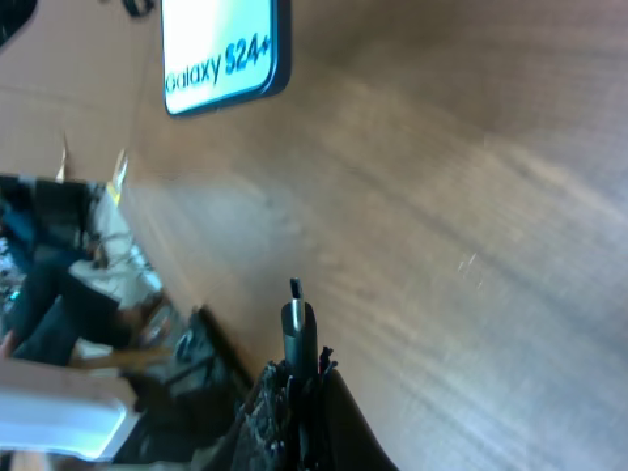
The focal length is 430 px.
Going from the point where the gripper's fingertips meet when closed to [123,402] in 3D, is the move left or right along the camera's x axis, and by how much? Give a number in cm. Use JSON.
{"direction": "left", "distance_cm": 17.4}

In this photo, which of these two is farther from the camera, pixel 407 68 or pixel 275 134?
pixel 275 134

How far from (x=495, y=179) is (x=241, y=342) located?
368 mm

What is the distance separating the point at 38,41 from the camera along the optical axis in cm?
68.2

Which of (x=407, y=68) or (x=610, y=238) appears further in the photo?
(x=407, y=68)

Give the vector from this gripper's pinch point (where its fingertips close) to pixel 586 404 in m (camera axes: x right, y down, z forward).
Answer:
(0.171, 0.071, 0.169)

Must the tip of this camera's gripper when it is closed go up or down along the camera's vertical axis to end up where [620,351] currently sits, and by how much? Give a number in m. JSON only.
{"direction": "down", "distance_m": 0.035}

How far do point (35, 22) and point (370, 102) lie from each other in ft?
1.985

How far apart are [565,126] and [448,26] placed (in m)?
0.127

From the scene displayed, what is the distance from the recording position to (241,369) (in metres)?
0.537

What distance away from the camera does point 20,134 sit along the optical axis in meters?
0.727

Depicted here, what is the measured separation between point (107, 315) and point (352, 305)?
177.1 centimetres

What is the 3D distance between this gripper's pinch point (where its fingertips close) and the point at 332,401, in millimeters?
22

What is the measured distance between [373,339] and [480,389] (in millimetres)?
103

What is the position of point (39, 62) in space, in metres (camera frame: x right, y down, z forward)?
(-0.455, -0.288, 0.697)

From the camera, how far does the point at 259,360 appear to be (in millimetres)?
512

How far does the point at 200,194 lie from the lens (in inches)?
24.68

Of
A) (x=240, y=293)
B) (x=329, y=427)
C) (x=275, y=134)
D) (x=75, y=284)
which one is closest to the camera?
(x=329, y=427)

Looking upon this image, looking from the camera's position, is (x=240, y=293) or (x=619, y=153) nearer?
(x=619, y=153)

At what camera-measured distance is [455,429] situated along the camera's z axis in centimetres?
32.8

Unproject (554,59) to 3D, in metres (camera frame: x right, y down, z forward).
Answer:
(0.159, -0.117, 0.279)

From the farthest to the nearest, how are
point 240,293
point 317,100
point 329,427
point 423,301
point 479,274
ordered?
point 240,293, point 317,100, point 423,301, point 479,274, point 329,427

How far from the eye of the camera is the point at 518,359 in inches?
11.57

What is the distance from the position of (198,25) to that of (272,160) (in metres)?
0.344

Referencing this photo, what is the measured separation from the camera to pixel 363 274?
0.398 metres

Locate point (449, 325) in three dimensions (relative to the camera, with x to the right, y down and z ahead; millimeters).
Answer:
(106, 70, 332)

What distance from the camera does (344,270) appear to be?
41.5 centimetres
